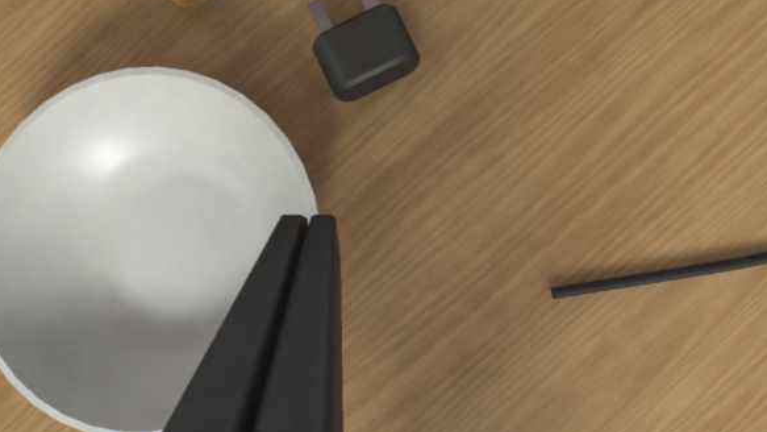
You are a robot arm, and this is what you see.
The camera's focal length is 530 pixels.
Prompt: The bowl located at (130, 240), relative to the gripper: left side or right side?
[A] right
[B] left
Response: [B]

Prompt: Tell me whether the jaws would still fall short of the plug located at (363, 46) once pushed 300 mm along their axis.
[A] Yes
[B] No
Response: [B]

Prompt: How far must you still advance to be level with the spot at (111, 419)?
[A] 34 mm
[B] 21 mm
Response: [B]

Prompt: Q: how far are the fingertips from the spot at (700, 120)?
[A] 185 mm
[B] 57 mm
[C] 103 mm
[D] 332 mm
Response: [A]

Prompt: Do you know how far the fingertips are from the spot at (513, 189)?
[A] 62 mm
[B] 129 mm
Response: [B]

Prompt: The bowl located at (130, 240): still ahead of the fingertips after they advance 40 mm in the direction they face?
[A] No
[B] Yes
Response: [B]

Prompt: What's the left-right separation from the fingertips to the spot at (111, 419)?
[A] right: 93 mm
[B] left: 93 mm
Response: [B]

